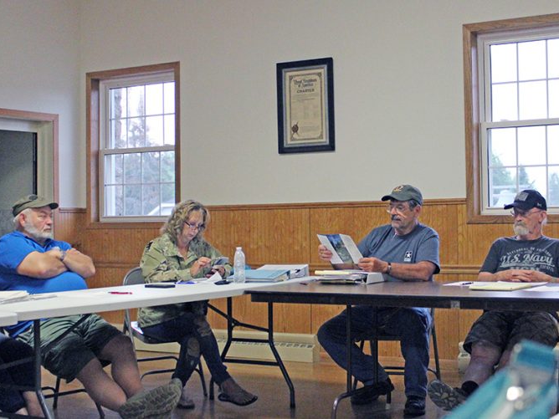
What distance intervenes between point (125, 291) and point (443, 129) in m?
2.56

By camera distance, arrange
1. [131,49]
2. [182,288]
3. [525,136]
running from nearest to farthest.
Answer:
1. [182,288]
2. [525,136]
3. [131,49]

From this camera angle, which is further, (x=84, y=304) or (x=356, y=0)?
(x=356, y=0)

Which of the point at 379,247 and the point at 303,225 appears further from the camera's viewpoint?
the point at 303,225

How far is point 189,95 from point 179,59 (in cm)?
30

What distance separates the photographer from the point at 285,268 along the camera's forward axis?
4363mm

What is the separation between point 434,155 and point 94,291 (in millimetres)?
2579

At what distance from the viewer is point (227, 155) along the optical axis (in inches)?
227

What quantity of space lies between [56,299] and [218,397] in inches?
52.4

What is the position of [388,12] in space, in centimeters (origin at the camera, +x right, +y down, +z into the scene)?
(74, -133, 523)

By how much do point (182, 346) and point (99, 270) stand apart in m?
2.63

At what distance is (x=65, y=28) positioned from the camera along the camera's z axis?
247 inches

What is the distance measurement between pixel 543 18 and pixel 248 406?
2.91 m

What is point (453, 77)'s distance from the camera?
5.02 m

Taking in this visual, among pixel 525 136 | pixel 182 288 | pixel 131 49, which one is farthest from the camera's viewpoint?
pixel 131 49

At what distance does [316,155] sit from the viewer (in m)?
5.46

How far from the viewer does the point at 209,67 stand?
5847 mm

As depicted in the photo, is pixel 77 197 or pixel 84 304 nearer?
pixel 84 304

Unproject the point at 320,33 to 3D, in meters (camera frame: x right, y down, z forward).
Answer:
(0.29, -1.24, 5.46)

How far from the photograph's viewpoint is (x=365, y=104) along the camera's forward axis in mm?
5302

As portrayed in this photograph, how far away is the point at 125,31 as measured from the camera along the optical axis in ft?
20.3

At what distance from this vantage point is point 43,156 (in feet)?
20.4

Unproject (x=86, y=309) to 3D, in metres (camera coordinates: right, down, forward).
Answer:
(-0.69, 0.36, 2.77)
